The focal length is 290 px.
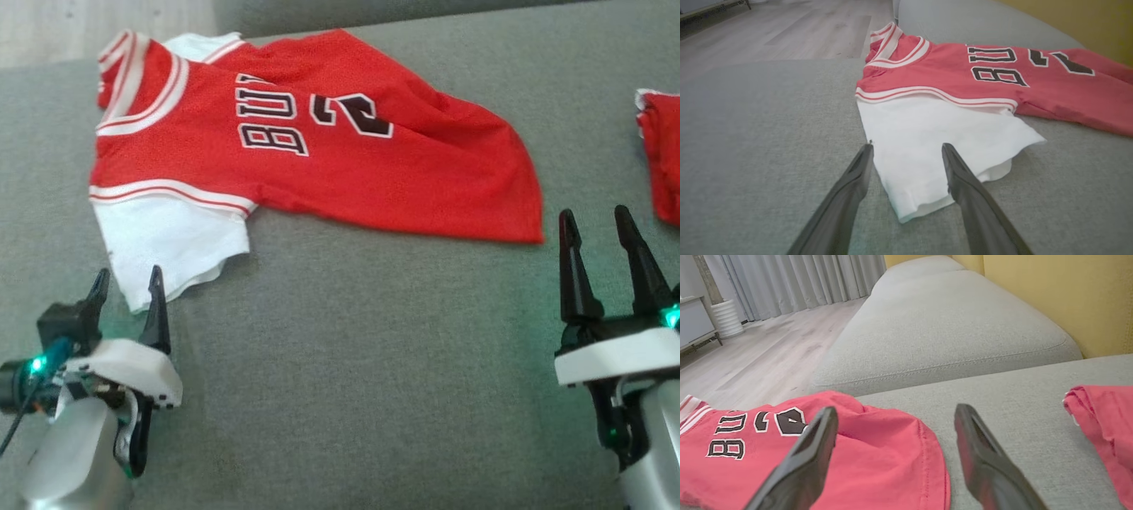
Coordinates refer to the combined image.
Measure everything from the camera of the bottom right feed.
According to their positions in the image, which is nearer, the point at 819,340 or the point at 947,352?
the point at 947,352

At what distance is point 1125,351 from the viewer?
1.659ft

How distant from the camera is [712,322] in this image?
2685mm

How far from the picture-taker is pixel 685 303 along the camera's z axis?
2376 mm

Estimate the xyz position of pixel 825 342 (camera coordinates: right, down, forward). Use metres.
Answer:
(-0.586, -0.288, 2.097)

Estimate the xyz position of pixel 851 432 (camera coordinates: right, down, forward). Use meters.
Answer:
(-0.054, 0.048, 0.281)

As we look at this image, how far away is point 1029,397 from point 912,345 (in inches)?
12.73

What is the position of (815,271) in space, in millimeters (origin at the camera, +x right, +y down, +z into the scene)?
(-1080, -1316, 3445)

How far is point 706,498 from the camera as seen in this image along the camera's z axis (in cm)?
24.7

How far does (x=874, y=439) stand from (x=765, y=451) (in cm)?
12.5

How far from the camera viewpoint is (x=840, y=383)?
587mm

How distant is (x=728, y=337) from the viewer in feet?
9.936

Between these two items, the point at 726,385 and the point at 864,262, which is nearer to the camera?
the point at 726,385

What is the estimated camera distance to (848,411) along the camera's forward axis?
0.953ft

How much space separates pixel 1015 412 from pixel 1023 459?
73 millimetres

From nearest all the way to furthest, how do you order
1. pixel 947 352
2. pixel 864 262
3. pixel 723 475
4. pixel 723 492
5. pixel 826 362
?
pixel 723 492 < pixel 723 475 < pixel 947 352 < pixel 826 362 < pixel 864 262

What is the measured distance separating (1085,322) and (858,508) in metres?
0.552

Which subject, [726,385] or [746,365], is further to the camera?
[746,365]

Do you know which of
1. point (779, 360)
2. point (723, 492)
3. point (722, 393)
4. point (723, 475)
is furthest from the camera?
point (779, 360)

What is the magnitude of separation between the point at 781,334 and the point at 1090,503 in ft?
9.049

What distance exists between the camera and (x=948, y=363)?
0.557 m

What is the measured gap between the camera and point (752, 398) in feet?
4.738

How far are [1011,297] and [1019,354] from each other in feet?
1.088
